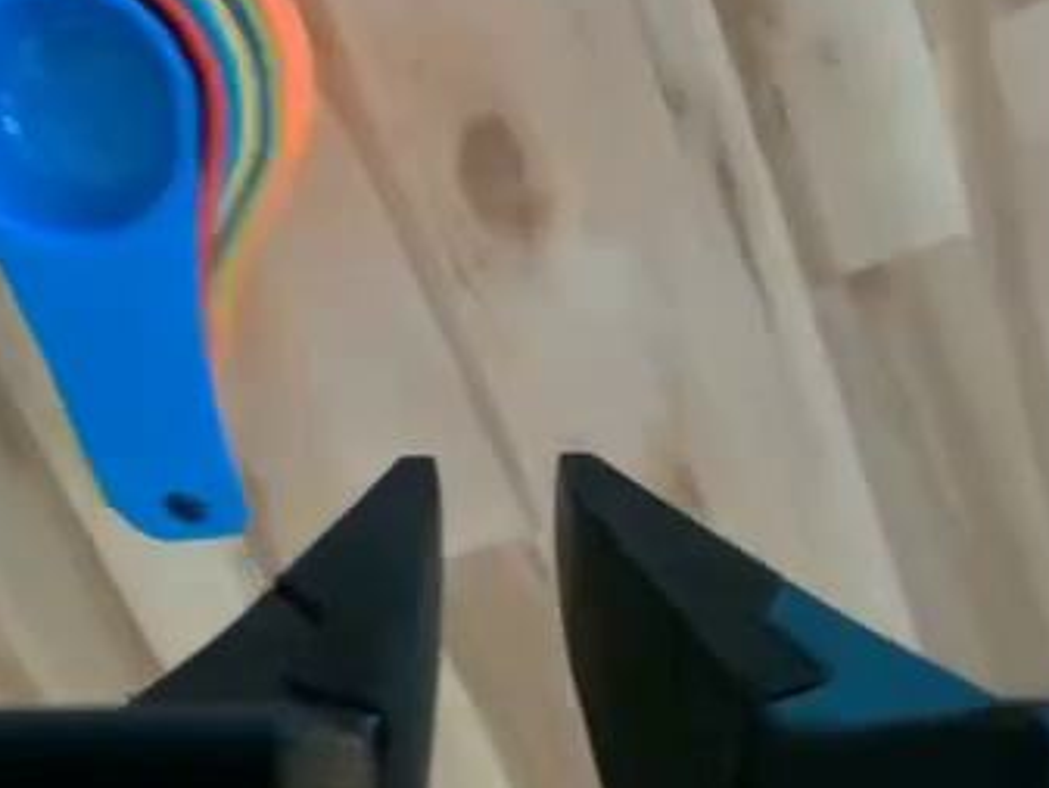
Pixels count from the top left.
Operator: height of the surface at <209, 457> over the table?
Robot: 6.3 centimetres
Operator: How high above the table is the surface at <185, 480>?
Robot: 6.3 centimetres
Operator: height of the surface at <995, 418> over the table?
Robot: 0.0 centimetres
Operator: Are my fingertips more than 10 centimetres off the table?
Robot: Yes
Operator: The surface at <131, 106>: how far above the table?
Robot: 6.8 centimetres
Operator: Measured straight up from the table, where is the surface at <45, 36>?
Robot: 6.8 centimetres
